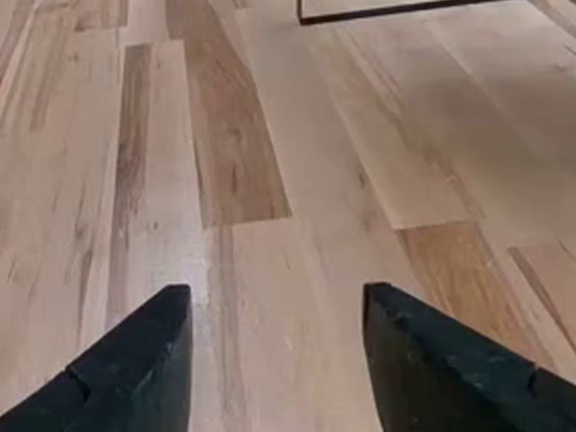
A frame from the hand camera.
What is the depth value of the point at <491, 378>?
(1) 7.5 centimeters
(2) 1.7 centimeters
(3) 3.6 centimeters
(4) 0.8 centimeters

1

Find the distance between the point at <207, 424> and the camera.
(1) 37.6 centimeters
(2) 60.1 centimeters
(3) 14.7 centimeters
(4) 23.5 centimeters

4

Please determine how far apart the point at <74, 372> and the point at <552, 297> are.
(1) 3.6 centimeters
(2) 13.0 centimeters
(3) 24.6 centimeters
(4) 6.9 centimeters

3

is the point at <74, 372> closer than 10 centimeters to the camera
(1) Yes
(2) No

1

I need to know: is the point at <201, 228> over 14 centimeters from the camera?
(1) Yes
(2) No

1

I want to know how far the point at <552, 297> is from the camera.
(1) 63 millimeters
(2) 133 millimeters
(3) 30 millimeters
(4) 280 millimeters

4

